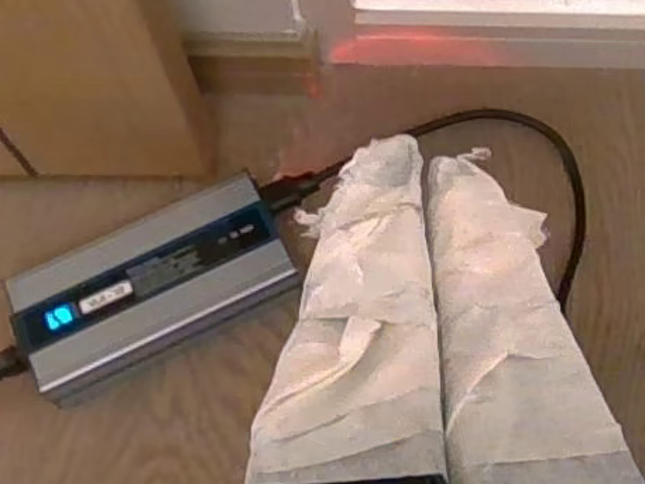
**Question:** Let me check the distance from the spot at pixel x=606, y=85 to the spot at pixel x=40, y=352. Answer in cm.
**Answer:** 51.7 centimetres

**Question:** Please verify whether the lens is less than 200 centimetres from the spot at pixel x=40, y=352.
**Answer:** yes

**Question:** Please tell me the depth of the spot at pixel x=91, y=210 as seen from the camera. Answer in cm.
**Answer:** 78.0 centimetres

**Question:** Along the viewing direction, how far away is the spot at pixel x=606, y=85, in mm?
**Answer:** 794 millimetres

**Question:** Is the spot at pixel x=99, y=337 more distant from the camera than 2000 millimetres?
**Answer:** no

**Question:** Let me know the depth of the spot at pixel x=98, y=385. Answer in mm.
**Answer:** 705 millimetres

